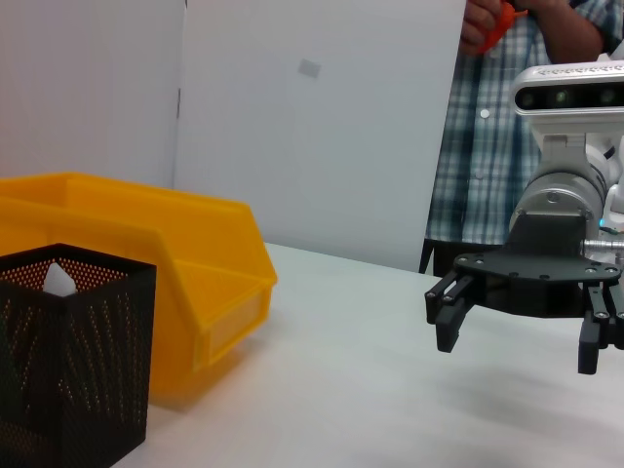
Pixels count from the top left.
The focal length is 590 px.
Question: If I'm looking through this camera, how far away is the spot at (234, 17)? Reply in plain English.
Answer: Close to 84.1 cm.

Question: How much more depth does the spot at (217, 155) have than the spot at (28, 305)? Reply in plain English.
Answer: The gap is 62.1 cm.

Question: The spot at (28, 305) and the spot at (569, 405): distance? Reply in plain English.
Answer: approx 40.1 cm

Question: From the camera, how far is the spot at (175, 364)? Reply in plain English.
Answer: Somewhere near 38.4 cm.

